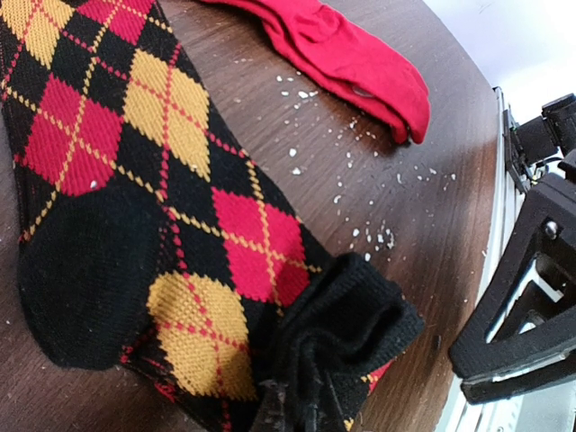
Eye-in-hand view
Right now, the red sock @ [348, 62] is 17.6 cm from the gripper tips.
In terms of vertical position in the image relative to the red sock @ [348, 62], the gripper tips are further down.
